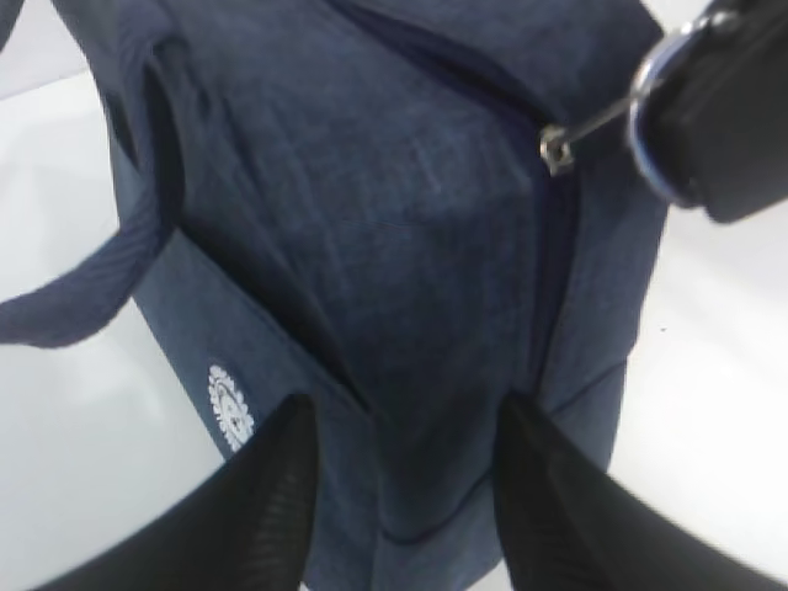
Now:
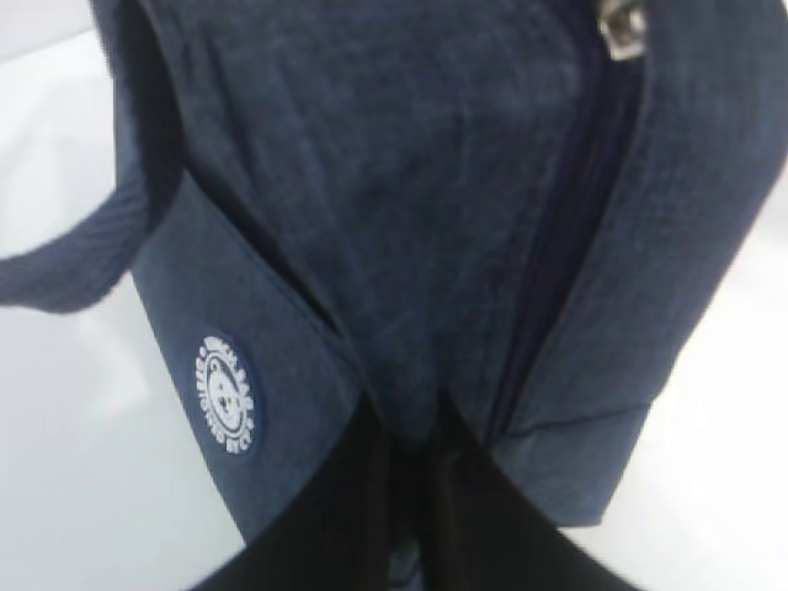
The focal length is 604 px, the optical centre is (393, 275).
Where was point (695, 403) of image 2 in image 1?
[648, 437]
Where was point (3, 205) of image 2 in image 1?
out of view
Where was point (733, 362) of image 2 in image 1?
[682, 400]
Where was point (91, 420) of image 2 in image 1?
[96, 455]
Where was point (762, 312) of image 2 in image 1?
[709, 353]
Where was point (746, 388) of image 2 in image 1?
[694, 423]
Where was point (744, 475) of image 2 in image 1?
[691, 504]
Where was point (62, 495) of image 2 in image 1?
[69, 525]
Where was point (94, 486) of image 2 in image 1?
[99, 517]
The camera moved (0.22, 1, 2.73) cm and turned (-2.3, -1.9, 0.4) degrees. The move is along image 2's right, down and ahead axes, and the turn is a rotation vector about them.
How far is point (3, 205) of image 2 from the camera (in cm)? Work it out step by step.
Same point in image 1: out of view, so can't triangulate
Depth by eye ≈ 33.2 cm
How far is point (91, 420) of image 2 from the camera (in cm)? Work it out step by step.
Same point in image 1: (96, 455)
Lens distortion: small
With the camera's turn undone = (96, 455) rotated by (2.3, 1.9, -0.4) degrees = (125, 428)
Parallax in x = 125 − 91 = 34 px
Pixels from centre = 125 − 393 = -268 px
Depth = (focal length × move right − pixels from centre × move ahead) / parallax = (604 × 0.22 − (-268) × 2.73) / 34 = (132.88 − (-731.64)) / 34 = 864.52 / 34 = 25.4 cm
